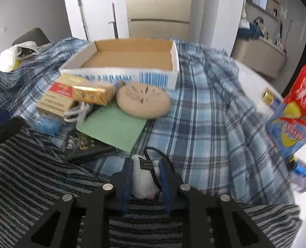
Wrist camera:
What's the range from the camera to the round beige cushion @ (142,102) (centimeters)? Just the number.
17.8
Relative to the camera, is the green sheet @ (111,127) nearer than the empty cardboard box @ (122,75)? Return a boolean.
True
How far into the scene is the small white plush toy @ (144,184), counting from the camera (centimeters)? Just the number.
10.3
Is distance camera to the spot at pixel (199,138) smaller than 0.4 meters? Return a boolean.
True
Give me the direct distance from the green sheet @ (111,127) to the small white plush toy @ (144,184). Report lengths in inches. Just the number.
3.2
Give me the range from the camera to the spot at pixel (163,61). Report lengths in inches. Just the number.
12.1
